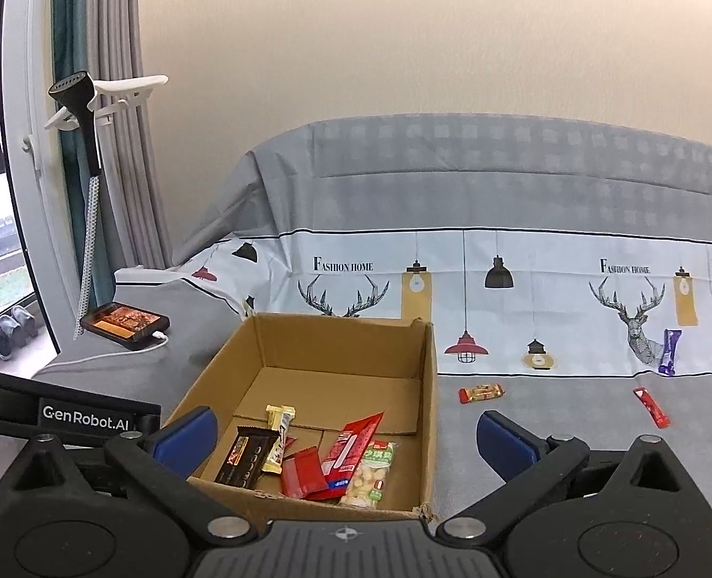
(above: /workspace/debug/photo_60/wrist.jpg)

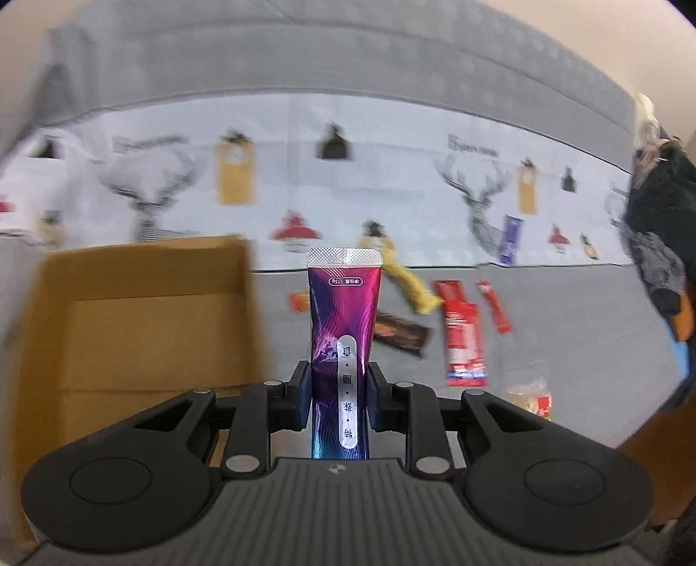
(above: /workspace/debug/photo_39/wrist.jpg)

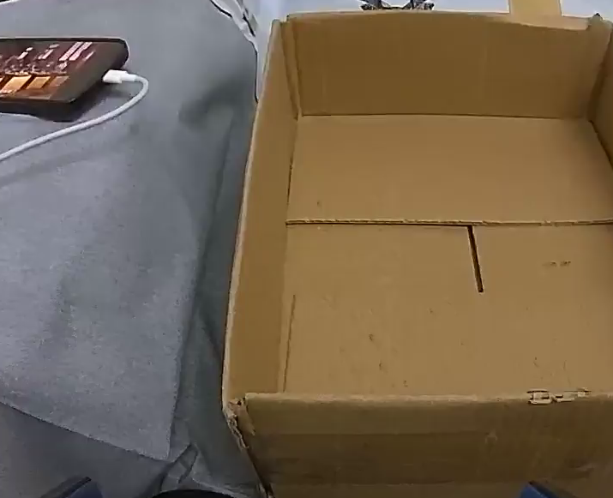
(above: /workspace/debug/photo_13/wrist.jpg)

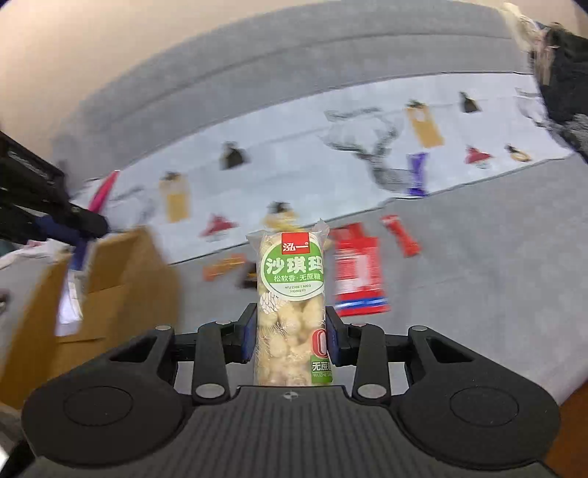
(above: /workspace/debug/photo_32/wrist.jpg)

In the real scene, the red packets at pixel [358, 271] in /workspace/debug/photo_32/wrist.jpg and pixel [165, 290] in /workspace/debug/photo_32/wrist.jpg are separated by 0.293 m, point to point.
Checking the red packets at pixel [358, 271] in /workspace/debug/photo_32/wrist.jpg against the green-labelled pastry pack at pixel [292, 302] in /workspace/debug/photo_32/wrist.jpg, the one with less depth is the green-labelled pastry pack.
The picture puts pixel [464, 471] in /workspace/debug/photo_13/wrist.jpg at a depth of 0.295 m.
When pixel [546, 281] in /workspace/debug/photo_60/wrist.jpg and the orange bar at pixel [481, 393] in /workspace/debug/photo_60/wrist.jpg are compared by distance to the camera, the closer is the orange bar at pixel [481, 393] in /workspace/debug/photo_60/wrist.jpg.
